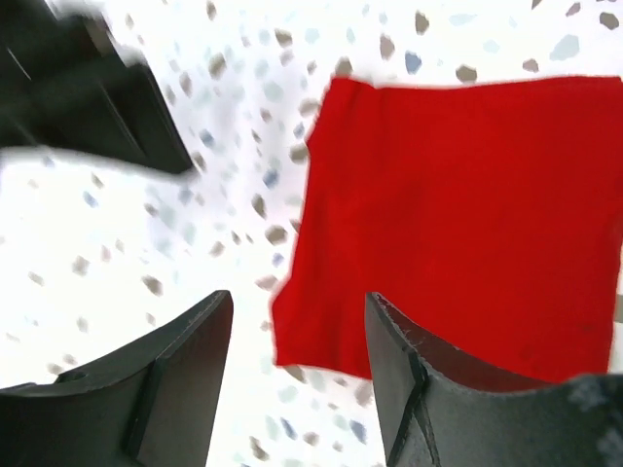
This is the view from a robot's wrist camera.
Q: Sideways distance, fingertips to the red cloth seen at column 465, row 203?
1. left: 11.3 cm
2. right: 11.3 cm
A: 2
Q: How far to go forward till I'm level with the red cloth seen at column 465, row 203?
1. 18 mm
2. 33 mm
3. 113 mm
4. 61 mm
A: 3
